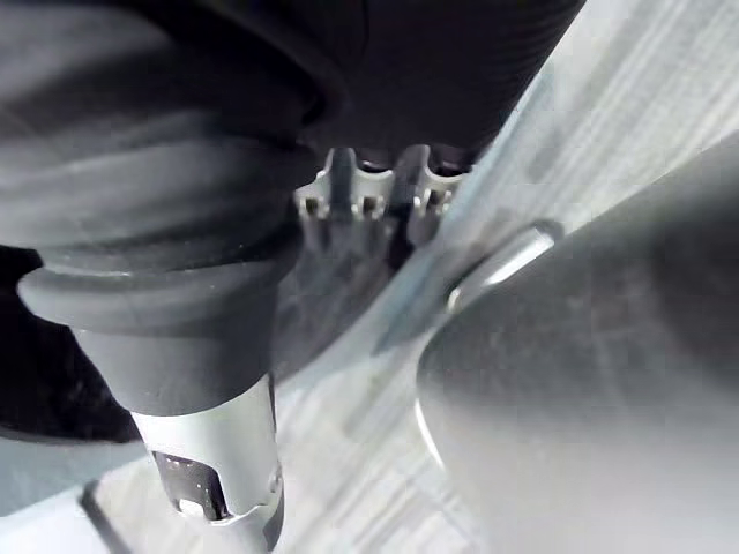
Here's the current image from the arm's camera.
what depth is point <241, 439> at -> 2.7 inches
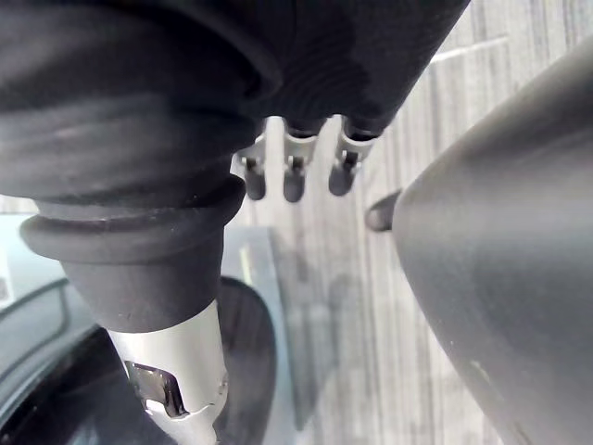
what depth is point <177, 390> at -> 2.7 inches
